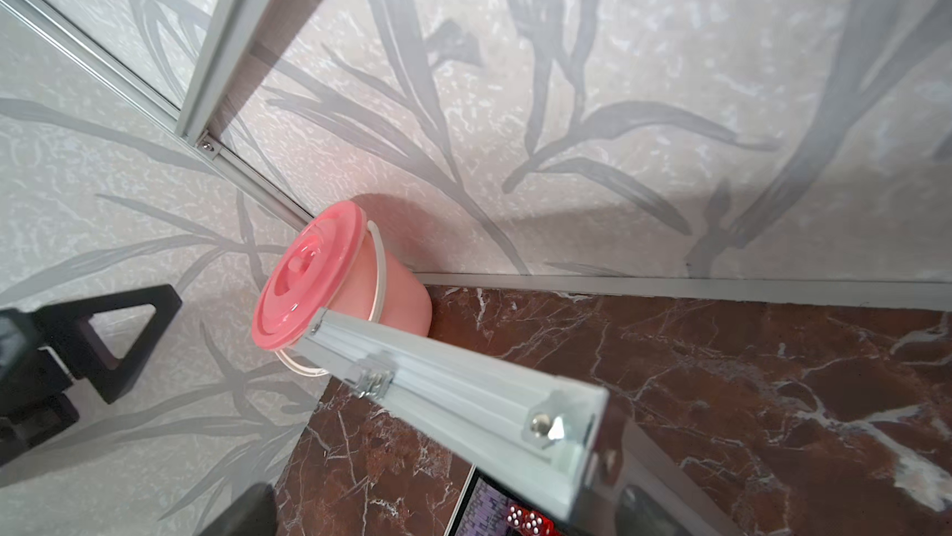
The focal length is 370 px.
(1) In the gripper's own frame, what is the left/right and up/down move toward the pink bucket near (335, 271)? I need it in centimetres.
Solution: Left: 12.2 cm, down: 8.9 cm
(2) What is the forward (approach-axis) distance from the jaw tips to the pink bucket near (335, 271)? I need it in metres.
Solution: 0.325 m
